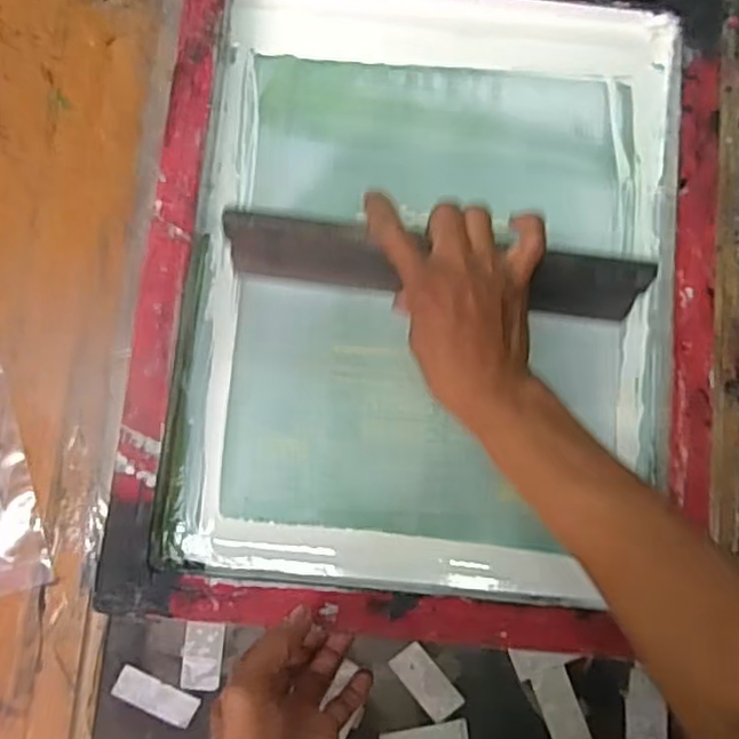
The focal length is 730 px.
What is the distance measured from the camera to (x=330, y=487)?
52.8 cm

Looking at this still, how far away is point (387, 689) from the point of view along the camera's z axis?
514 mm

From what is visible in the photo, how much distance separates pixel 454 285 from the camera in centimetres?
43.9

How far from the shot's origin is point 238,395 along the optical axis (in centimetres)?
53.9

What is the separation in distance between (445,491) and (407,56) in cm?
34.7

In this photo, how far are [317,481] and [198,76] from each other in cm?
30.9

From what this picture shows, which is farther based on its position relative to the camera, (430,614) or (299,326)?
(299,326)

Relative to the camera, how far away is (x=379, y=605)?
489mm

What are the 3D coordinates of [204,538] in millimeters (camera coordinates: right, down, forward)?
(-116, 120, 522)

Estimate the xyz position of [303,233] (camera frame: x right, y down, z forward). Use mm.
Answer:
(-42, -88, 476)

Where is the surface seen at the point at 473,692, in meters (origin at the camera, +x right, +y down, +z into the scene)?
(0.075, 0.232, 0.518)

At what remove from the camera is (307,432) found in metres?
0.535

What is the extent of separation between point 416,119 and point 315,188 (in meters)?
0.097

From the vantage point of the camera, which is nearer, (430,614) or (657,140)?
(430,614)

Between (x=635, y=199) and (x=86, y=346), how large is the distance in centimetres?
43.2

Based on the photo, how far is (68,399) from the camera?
0.544 metres

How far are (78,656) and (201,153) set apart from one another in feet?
1.207

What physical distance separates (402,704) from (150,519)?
21.9cm

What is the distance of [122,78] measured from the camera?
1.876ft

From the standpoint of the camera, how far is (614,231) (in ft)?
1.814

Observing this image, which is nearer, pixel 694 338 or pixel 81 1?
pixel 694 338
